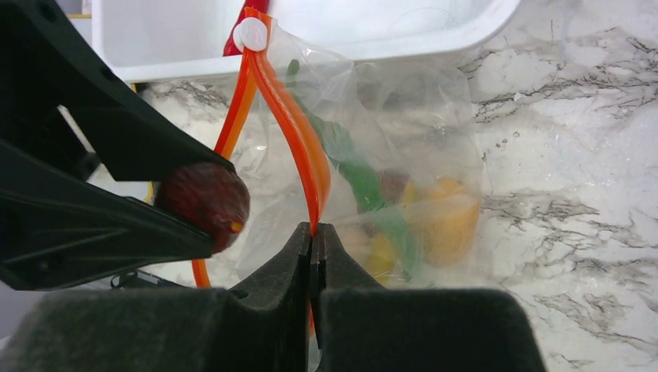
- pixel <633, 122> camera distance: 291 mm
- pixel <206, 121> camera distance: 497 mm
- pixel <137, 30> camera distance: 391 mm
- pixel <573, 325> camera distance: 318 mm
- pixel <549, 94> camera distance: 316 mm
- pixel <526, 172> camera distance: 328 mm
